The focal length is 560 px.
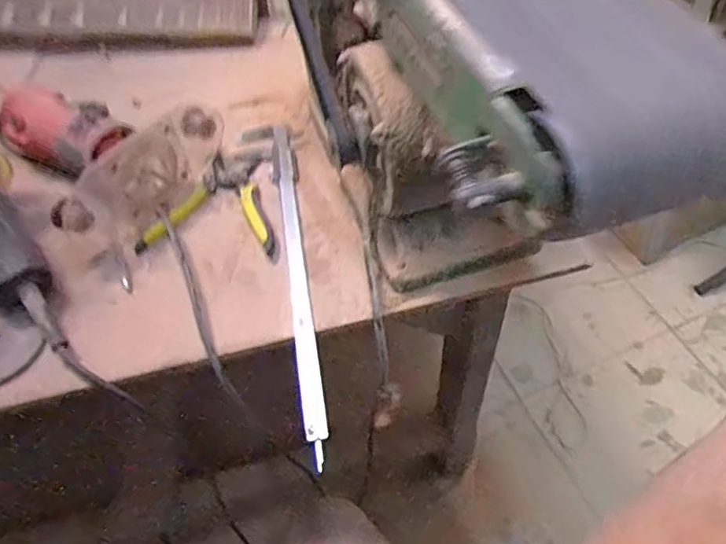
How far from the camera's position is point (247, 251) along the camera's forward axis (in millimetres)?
556

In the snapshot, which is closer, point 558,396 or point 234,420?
point 234,420

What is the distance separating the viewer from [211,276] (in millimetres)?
540

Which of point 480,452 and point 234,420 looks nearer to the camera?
point 234,420

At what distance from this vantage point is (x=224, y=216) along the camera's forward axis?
1.887 ft

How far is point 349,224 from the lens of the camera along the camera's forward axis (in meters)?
0.57

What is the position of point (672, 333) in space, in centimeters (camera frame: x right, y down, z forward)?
(68.6, 13.7, 124.4)

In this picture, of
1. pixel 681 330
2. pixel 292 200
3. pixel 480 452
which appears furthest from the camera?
pixel 681 330

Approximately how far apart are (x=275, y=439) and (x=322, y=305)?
0.21 m

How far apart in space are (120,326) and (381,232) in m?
0.26

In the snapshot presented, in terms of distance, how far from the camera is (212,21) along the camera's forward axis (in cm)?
75.4

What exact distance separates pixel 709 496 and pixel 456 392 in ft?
1.99

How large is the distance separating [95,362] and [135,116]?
389 millimetres

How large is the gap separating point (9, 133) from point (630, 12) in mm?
613

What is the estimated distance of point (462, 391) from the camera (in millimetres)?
855

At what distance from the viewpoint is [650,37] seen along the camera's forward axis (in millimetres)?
277

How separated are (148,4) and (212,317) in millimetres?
505

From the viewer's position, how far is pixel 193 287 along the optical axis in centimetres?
53.4

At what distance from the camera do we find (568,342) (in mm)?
1264

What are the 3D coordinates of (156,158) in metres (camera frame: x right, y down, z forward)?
(-0.212, -0.117, 0.575)

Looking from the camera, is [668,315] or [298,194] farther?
[668,315]

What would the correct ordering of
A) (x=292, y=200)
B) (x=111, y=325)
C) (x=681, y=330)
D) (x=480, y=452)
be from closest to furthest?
1. (x=111, y=325)
2. (x=292, y=200)
3. (x=480, y=452)
4. (x=681, y=330)

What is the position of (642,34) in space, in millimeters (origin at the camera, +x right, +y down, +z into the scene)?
(139, -119, 279)
